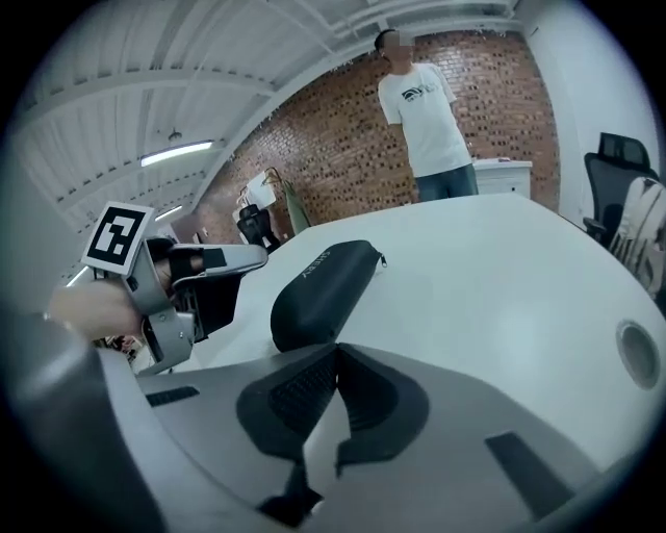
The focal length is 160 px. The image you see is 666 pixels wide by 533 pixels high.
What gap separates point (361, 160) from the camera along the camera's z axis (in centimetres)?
174.3

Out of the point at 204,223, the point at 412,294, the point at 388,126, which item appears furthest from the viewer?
the point at 204,223

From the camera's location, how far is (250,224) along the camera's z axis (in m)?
1.941

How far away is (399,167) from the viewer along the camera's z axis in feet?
5.261

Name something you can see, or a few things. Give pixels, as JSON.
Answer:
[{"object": "case", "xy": [317, 292]}]

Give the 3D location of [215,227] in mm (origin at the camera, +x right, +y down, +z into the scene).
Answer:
(-3718, -1242, 4158)

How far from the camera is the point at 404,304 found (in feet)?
0.515

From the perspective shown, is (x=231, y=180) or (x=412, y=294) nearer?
(x=412, y=294)

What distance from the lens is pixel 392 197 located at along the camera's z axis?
1843 millimetres

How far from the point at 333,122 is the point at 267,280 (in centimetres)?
222.4

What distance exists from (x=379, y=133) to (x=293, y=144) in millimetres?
1234

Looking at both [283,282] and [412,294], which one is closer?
[412,294]

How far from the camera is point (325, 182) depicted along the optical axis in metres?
2.111

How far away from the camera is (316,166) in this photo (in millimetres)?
2007

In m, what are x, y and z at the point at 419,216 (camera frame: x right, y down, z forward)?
(0.215, -0.130, 0.362)

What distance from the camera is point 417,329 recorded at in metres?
0.126

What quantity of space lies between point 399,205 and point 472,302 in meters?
2.053

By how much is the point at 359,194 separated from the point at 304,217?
2.726 feet
